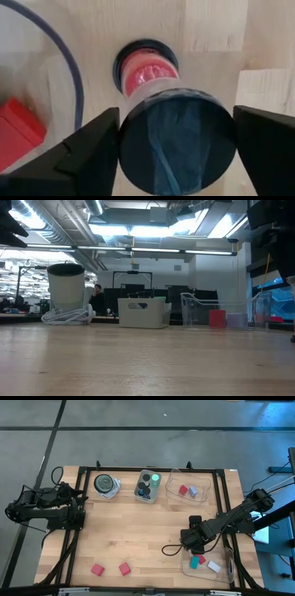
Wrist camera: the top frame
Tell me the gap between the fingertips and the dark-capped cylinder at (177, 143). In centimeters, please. approximately 1.4 cm
